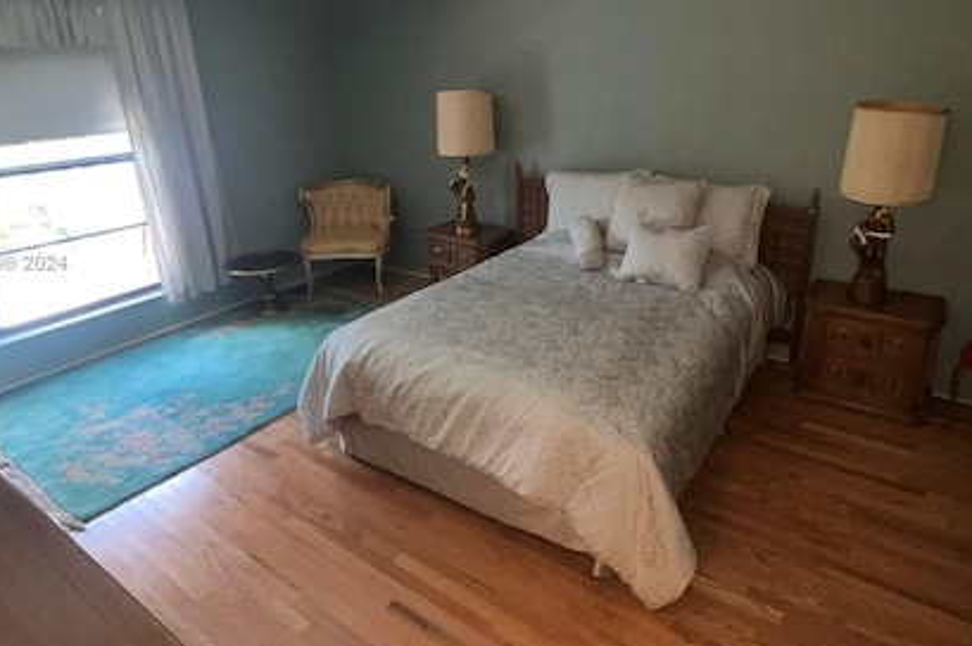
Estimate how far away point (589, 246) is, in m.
3.023
